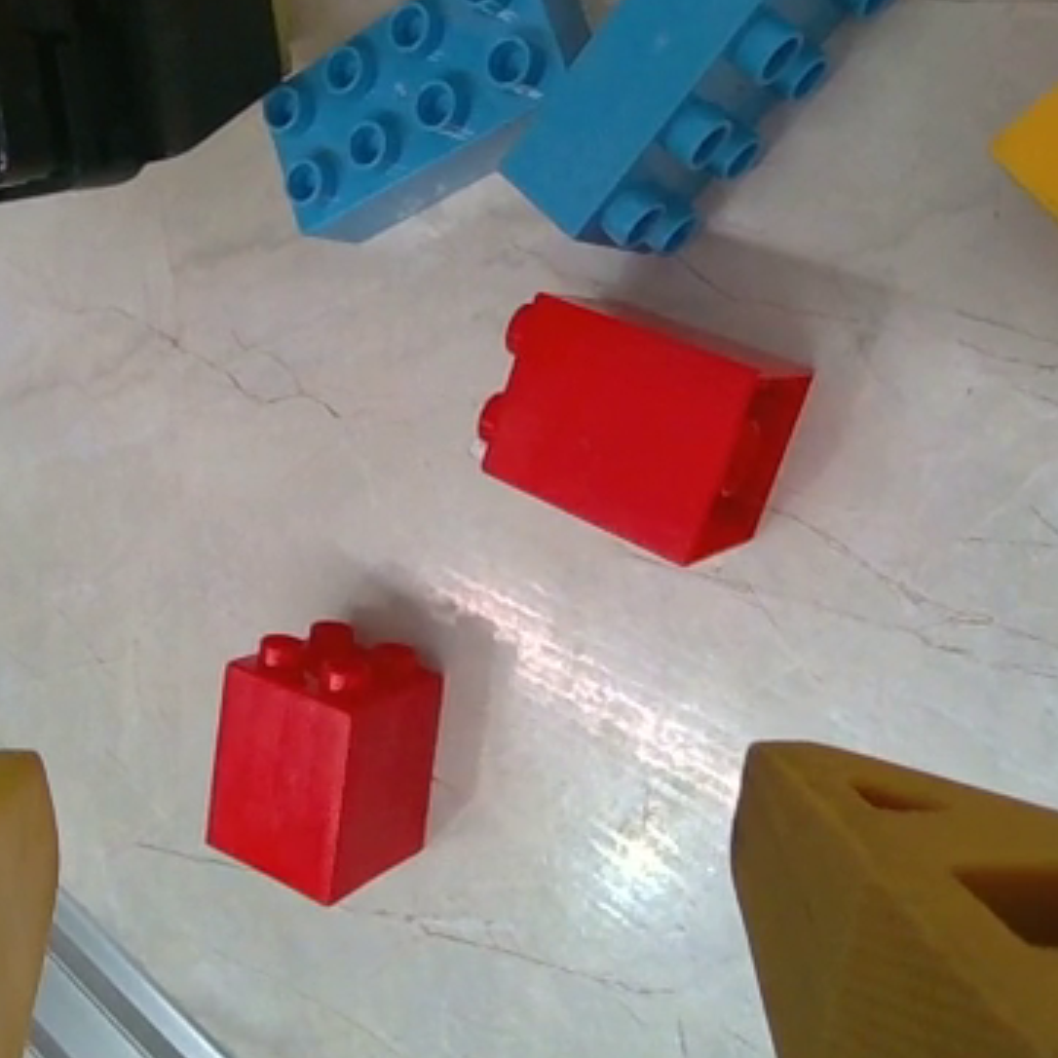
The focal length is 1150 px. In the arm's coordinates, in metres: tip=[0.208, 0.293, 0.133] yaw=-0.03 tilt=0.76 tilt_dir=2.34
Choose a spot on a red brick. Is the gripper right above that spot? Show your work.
Red brick: pixel (320, 761)
Where the gripper would land: (798, 610)
Error right in the image ≈ -0.079 m
Error up in the image ≈ -0.030 m
Image right, in the arm's axes = (cos(yaw), sin(yaw)) = (cos(-0.03), sin(-0.03)) = (1.000, -0.030)
Image up, in the arm's axes = (-sin(yaw), cos(yaw)) = (0.030, 1.000)
Move = error right × image right + error up × image up = -0.079 × (1.000, -0.030) + (-0.030) × (0.030, 1.000) = (-0.080, -0.028) m
New position = tip + move = (0.208, 0.293) + (-0.080, -0.028) = (0.128, 0.265) m
Length of the move = √((-0.080)² + (-0.028)²) = 0.085 m
Lined up (within 0.02 m)? 0.085 ≥ 0.02, so no
